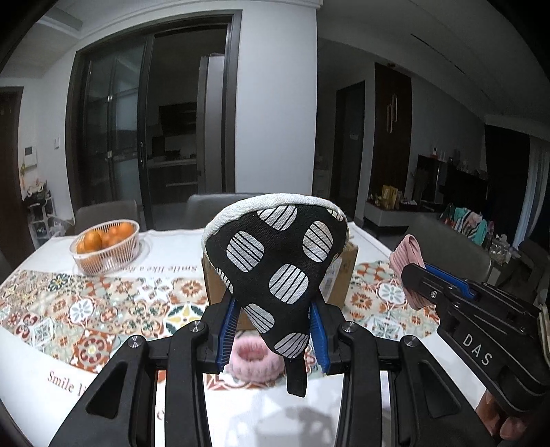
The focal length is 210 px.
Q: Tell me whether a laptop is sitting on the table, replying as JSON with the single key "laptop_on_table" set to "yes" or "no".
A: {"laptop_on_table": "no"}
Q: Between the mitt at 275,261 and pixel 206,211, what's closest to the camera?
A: mitt at 275,261
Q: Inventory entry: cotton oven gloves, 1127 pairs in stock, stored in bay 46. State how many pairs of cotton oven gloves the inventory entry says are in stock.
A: 1127 pairs
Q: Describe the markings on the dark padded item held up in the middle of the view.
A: It is black with white, striped oval shapes and a pale fuzzy edge.
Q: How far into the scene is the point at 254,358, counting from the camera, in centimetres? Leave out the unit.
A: 25.8
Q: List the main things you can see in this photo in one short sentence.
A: There is a basket of orange fruit, a cardboard box, a black and white padded item, a pink item, a patterned table, chairs and black gripper fingers.
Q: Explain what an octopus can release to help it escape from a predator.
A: An octopus can release a cloud of dark ink to confuse a predator.
